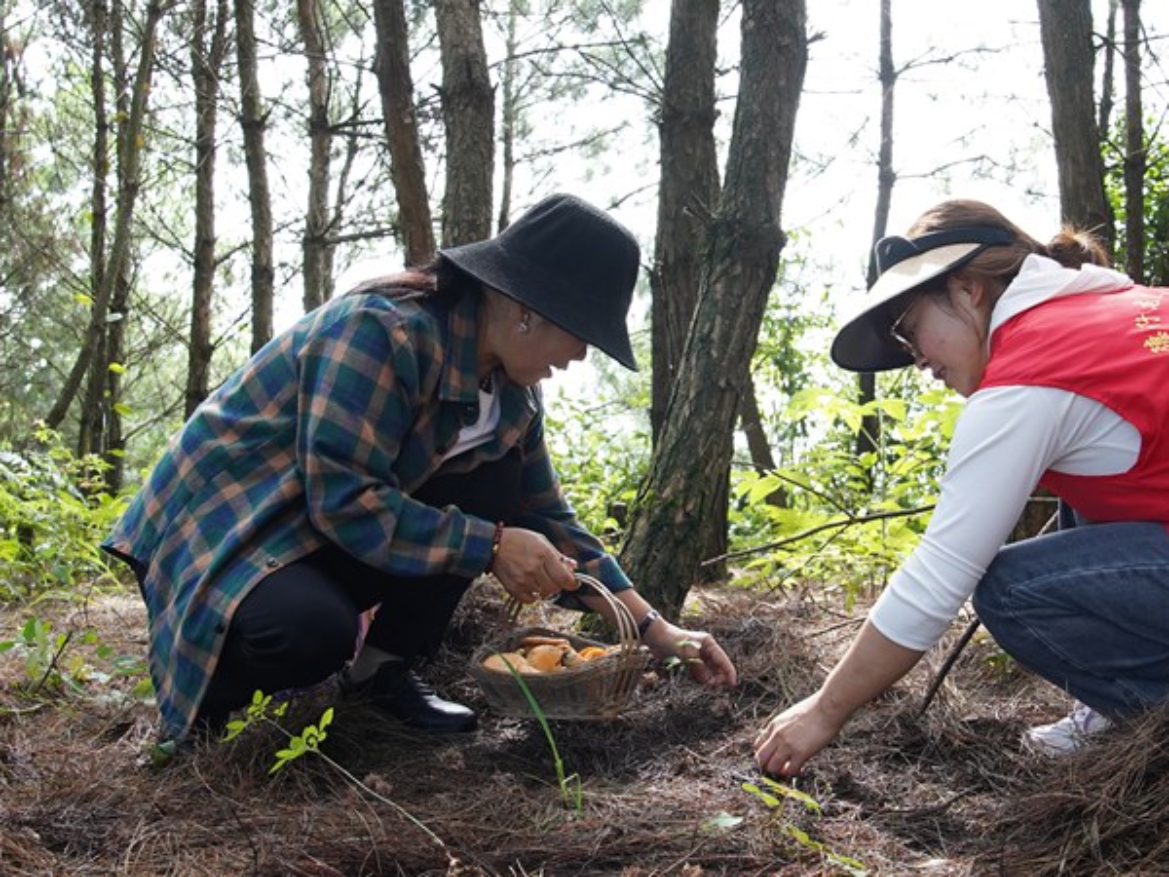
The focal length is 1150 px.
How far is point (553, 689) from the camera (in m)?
2.350
